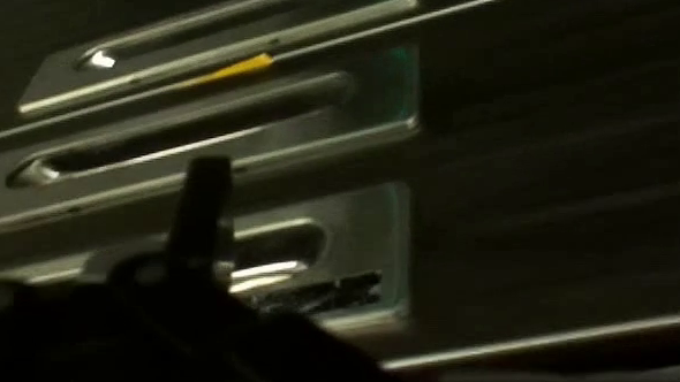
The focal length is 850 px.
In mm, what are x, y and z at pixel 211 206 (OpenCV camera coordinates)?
(-21, 2, 135)

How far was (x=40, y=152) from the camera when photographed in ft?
1.153

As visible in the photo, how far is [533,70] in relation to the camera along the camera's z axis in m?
0.278

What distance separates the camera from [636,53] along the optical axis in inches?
10.45

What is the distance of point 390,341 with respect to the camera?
212mm

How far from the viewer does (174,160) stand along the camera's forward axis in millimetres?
310

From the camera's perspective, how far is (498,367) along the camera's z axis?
199 mm

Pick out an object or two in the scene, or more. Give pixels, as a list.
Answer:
- dark drawer fronts (587, 116)

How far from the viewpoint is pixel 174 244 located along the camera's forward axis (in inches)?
4.95

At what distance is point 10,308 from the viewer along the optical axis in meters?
0.103
